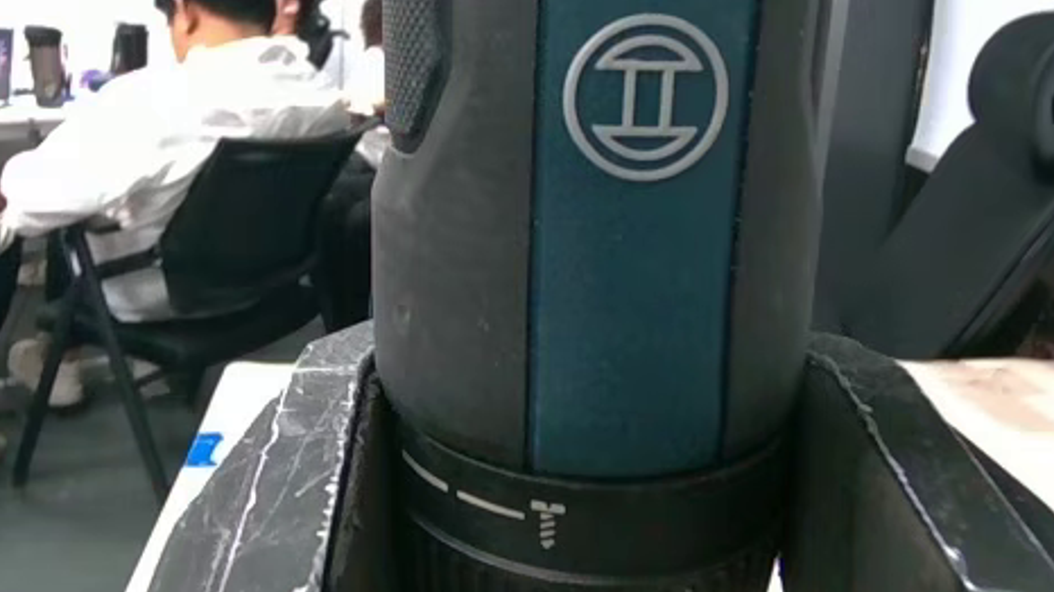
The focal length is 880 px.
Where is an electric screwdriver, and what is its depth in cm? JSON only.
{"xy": [595, 206], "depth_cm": 6.4}
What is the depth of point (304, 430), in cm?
6.8
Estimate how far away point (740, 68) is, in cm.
6.3
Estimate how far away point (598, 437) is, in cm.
6.8
